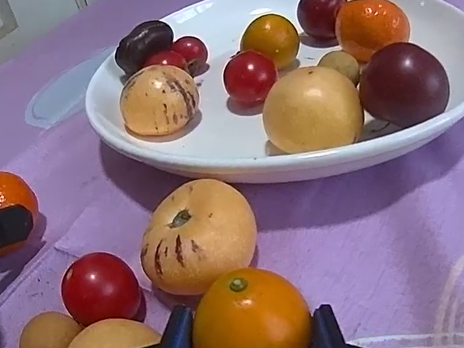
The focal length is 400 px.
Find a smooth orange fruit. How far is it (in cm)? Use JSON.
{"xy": [251, 329], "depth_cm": 10.6}
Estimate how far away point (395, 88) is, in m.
0.151
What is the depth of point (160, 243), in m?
0.140
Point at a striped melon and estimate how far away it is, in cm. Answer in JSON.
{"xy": [199, 237], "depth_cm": 13.6}
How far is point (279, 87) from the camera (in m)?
0.173
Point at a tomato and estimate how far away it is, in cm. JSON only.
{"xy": [101, 289], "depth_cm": 13.6}
